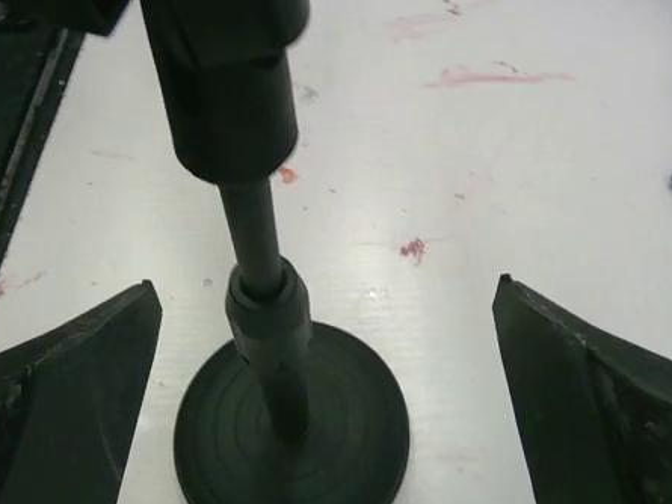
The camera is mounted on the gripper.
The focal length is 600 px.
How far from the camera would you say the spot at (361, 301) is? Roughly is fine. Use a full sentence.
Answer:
The camera is separated from the spot at (361, 301) by 13 inches.
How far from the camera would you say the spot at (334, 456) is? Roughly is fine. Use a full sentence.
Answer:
The camera is separated from the spot at (334, 456) by 11 inches.
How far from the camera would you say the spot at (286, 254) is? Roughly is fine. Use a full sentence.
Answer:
The camera is separated from the spot at (286, 254) by 13 inches.
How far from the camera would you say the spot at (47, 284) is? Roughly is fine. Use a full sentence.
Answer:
The camera is separated from the spot at (47, 284) by 13 inches.
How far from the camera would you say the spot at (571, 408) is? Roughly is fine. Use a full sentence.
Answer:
The camera is separated from the spot at (571, 408) by 4 inches.
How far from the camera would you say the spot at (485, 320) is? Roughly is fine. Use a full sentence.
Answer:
The camera is separated from the spot at (485, 320) by 13 inches.
